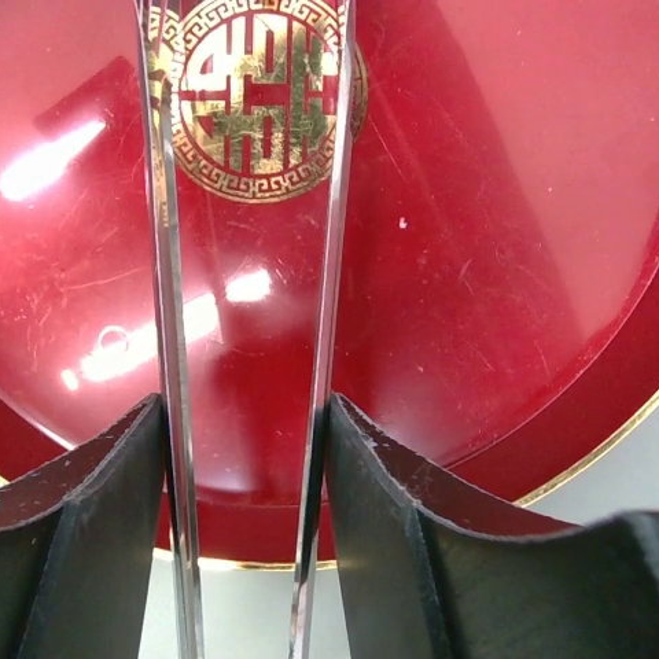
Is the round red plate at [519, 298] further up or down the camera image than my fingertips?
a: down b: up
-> b
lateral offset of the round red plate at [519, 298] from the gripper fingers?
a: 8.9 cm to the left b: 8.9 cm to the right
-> b
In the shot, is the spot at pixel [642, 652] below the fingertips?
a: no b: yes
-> b
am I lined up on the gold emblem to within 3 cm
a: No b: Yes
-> a
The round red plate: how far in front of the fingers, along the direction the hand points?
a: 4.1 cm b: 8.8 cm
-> a
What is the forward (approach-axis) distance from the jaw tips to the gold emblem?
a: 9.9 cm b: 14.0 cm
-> a
